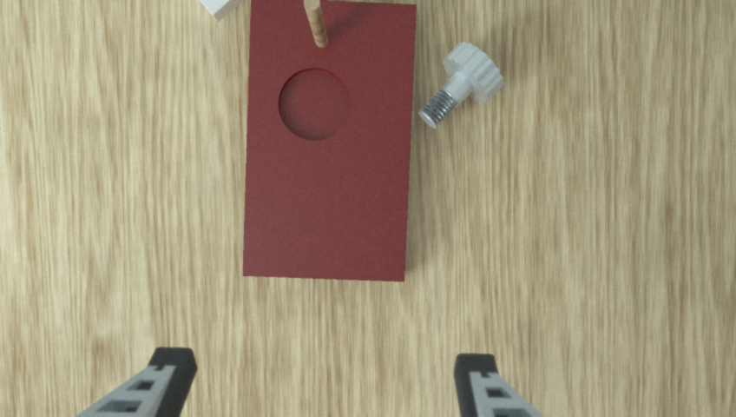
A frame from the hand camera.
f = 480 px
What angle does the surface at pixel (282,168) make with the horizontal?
0°.
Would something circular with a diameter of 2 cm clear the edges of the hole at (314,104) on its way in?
Yes.
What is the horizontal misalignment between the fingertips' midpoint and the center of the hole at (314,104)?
10 cm.
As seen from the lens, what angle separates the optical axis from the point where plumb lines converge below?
2°.
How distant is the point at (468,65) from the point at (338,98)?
8 cm.
